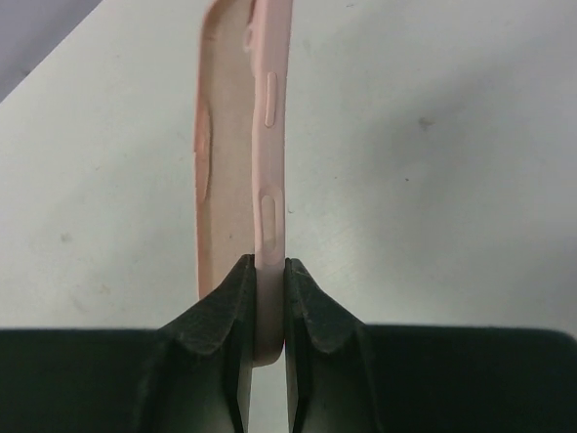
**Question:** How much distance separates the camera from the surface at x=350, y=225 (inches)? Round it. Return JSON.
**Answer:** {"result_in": 14}

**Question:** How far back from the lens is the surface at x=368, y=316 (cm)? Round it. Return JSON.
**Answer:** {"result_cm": 34}

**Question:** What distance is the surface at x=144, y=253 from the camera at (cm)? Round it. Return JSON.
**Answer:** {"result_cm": 44}

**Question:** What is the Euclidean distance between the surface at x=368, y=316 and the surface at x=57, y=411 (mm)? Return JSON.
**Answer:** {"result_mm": 327}

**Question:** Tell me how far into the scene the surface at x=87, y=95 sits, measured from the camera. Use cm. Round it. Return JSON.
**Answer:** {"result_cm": 50}

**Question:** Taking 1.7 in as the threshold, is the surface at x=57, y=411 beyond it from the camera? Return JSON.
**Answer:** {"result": false}

